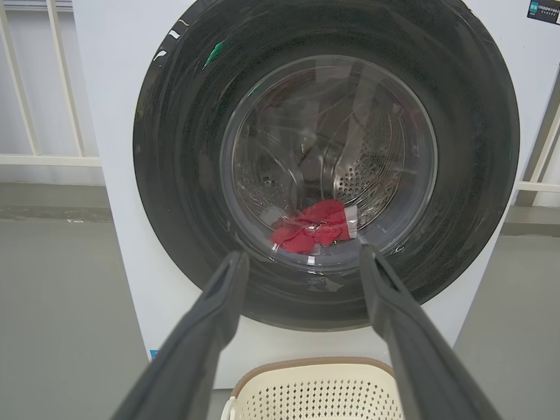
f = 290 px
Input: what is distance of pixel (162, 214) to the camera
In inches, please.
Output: Estimated at 13.7 in.
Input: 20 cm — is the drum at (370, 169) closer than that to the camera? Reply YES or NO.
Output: NO
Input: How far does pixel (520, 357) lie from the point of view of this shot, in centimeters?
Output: Somewhere near 60.1 cm.
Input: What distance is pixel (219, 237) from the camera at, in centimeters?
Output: 38.0 cm.
